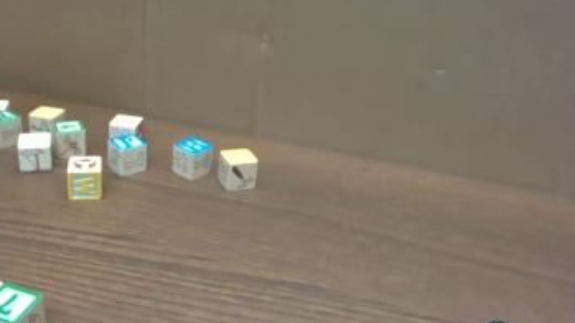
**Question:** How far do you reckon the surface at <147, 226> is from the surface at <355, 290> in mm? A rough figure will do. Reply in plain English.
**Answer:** distance from the surface at <147, 226> to the surface at <355, 290> is roughly 179 mm

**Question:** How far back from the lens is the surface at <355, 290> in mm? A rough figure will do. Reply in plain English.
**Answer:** The surface at <355, 290> is at a depth of 415 mm.

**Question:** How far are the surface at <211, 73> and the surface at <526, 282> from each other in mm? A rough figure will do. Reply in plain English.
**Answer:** The distance from the surface at <211, 73> to the surface at <526, 282> is 392 mm.

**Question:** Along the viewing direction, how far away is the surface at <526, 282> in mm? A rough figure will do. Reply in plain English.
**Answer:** The surface at <526, 282> is at a depth of 457 mm.

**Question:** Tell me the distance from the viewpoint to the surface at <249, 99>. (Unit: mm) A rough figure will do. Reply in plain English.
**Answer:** The surface at <249, 99> lies at roughly 644 mm from the camera.

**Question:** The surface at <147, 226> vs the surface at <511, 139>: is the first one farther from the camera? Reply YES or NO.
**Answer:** NO.

